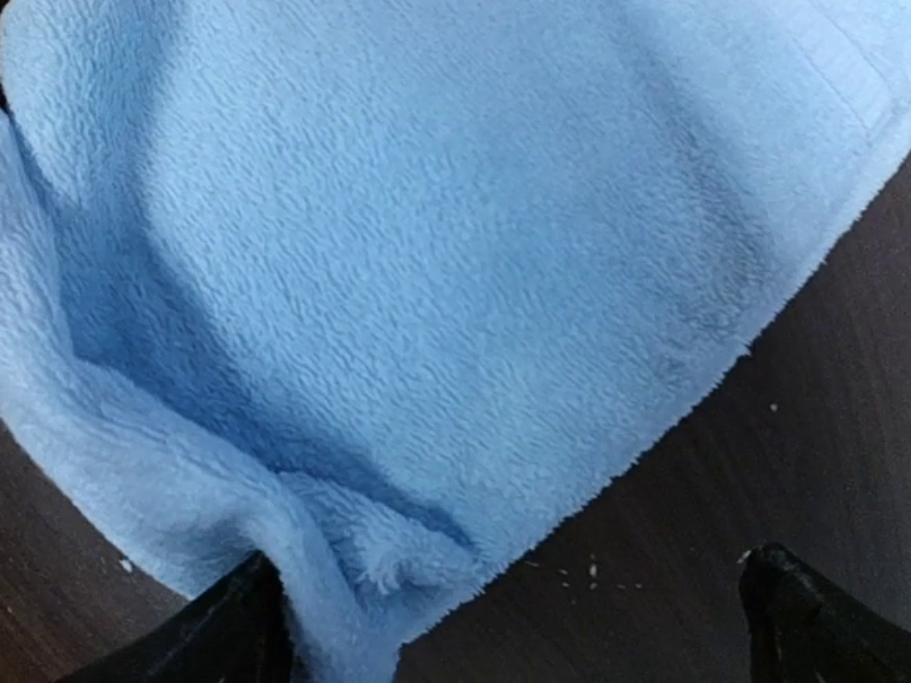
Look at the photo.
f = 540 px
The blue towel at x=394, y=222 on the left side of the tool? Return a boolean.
True
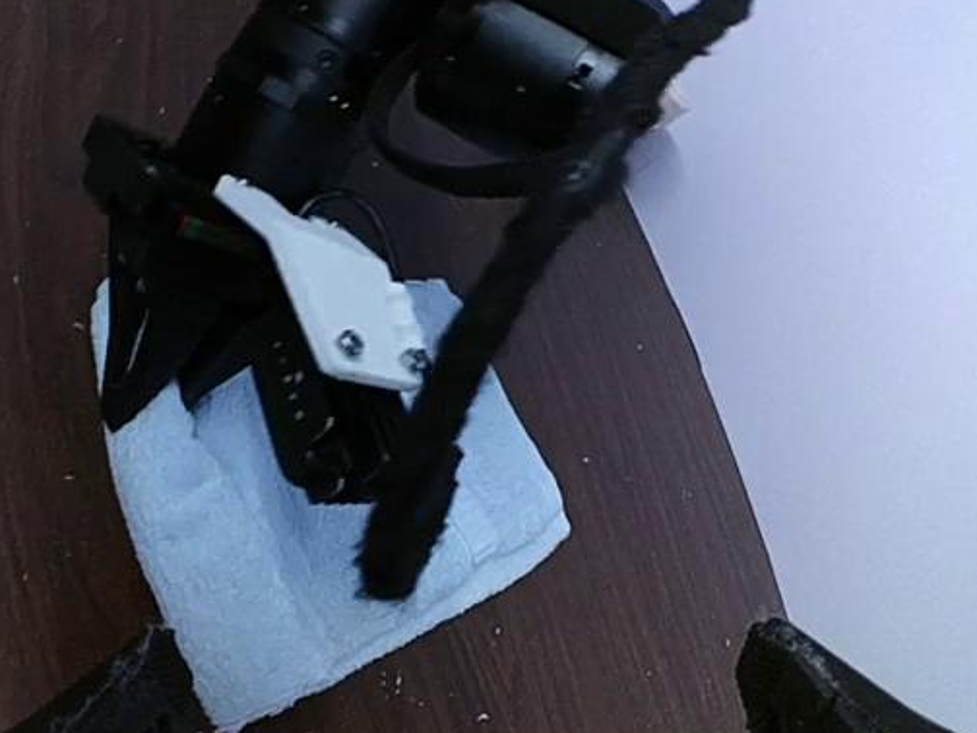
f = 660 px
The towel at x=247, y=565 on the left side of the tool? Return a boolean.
True
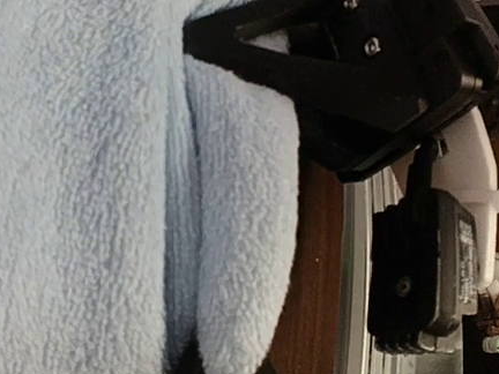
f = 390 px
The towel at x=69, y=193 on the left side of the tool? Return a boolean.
True
